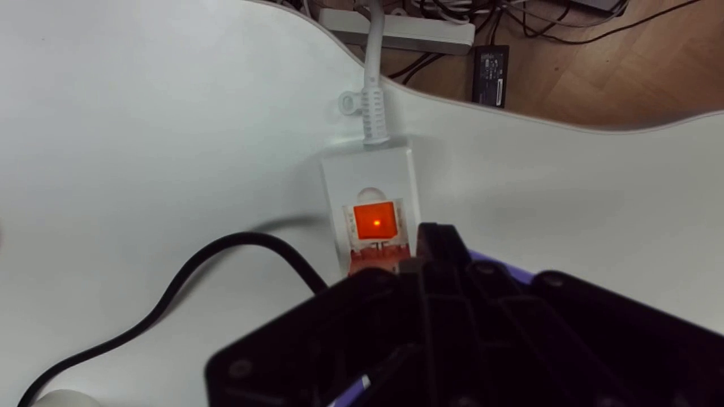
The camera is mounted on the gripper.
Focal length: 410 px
Prompt: whats closer to the camera the spot at pixel (298, 342) or the spot at pixel (222, 264)
[1] the spot at pixel (222, 264)
[2] the spot at pixel (298, 342)
Response: [2]

Prompt: what is distance of the spot at pixel (554, 369) to the camera
[1] 15.0 cm
[2] 4.2 cm
[3] 7.9 cm
[4] 28.2 cm
Response: [3]

Prompt: Can you tell how far the spot at pixel (654, 33) is from the camera?
[1] 90.6 cm
[2] 46.7 cm
Response: [1]

Prompt: Can you tell how far the spot at pixel (21, 26) is from the camera?
[1] 11.0 cm
[2] 23.7 cm
Response: [2]

Prompt: What distance separates the spot at pixel (298, 342) from the spot at pixel (57, 39)?
[1] 51.2 cm
[2] 104.7 cm
[3] 25.0 cm
Response: [3]

